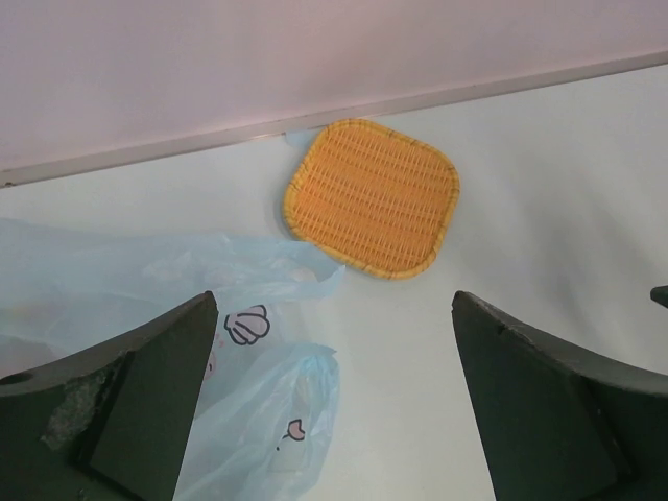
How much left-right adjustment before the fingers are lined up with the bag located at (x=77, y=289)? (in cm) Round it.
29 centimetres to the left
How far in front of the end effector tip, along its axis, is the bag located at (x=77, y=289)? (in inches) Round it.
7 inches
